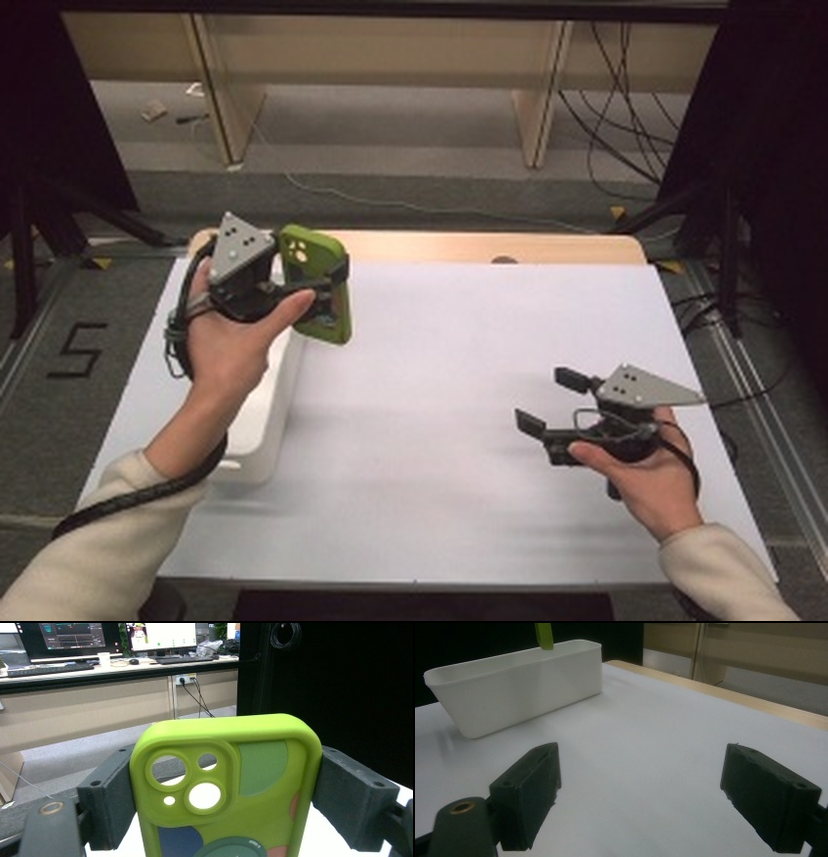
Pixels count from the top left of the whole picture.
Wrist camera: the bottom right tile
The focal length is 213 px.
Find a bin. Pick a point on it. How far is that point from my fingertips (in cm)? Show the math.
Where the fingertips would meet: at (638, 752), depth ~ 11.2 cm
Bin: at (517, 683), depth ~ 33.4 cm
Forward = object depth - fingertip depth = 33.4 - 11.2 = 22.2 cm
Right of the fingertips ~ -17.3 cm
Down from the fingertips ~ -9.5 cm
Total distance = sqrt(forward**2 + right**2 + down**2) = sqrt(22.2**2 + (-17.3)**2 + (-9.5)**2) = 29.7 cm
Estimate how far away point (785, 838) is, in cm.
7.0
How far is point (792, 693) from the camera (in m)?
1.922
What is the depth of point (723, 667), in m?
2.132
